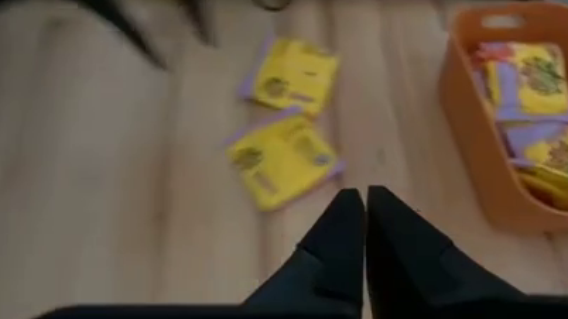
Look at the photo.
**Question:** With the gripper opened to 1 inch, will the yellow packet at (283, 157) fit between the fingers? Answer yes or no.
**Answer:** No

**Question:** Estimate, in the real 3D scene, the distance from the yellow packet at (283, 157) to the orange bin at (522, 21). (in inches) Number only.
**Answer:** 10.5

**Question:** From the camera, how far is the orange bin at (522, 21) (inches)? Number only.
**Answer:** 17.3

